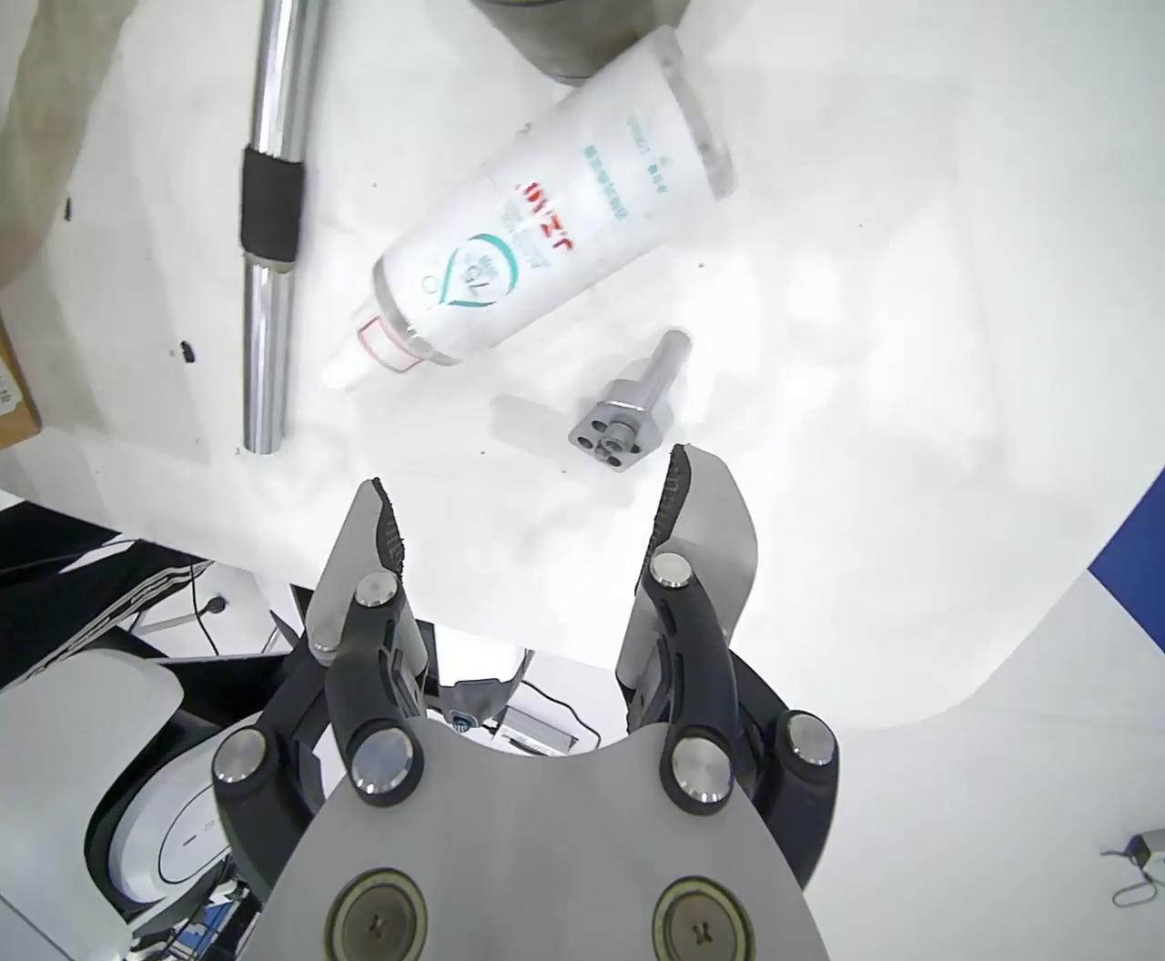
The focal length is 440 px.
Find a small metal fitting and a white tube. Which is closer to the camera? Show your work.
Small metal fitting: at (628, 406), depth ≈ 13.5 cm
White tube: at (546, 218), depth ≈ 10.1 cm
Depths: 10.1 < 13.5
Closer to the camera: white tube
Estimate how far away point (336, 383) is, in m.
0.153
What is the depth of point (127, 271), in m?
0.184
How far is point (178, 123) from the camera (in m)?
0.146
